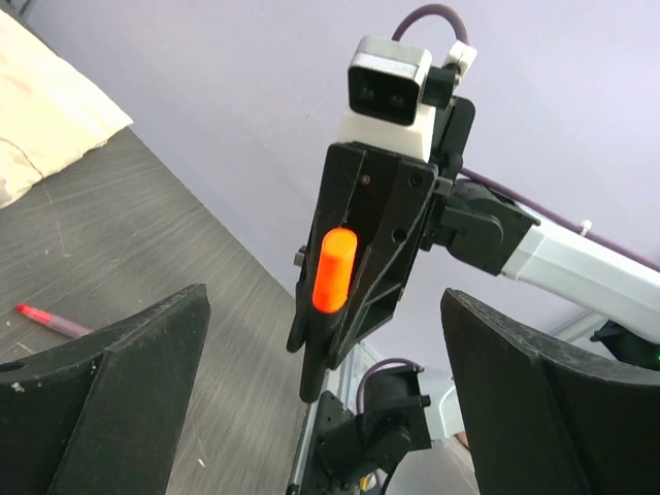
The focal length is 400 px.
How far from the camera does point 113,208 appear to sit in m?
0.48

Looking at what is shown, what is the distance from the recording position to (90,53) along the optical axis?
643mm

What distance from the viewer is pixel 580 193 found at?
62.8 centimetres

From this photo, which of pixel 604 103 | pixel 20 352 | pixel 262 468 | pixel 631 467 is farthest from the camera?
pixel 604 103

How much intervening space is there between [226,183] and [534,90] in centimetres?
50.4

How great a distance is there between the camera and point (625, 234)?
2.103 ft

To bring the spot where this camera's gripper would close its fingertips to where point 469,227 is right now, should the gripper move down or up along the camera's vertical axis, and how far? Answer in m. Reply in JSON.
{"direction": "up", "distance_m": 0.033}

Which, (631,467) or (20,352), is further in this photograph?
(20,352)

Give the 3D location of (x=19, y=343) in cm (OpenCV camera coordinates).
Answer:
(-23.7, 7.2, 30.4)

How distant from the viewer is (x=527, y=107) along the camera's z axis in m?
0.59

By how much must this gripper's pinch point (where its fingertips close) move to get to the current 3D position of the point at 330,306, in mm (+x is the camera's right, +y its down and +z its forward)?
(2, 11, 44)

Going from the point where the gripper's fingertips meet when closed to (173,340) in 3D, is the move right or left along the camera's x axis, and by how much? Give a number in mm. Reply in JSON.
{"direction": "left", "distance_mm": 43}

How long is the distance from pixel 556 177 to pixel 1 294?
0.70 m

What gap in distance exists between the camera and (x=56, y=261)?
1.228 ft

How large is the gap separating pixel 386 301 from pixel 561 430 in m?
0.19

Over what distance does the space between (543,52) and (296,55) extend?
35.9 cm

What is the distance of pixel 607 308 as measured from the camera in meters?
0.35

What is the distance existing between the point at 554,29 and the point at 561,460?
25.78 inches

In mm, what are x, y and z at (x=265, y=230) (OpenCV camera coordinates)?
(-115, -32, 717)

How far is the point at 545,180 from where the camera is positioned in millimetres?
627

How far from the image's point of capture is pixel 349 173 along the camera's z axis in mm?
234

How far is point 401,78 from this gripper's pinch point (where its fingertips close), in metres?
0.13

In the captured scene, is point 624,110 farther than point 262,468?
Yes

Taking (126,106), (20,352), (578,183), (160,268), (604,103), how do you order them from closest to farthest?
(20,352), (160,268), (604,103), (578,183), (126,106)

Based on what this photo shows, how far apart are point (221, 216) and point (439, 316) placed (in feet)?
1.43

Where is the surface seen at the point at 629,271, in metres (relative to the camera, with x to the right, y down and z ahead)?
(0.253, 0.019, 0.339)
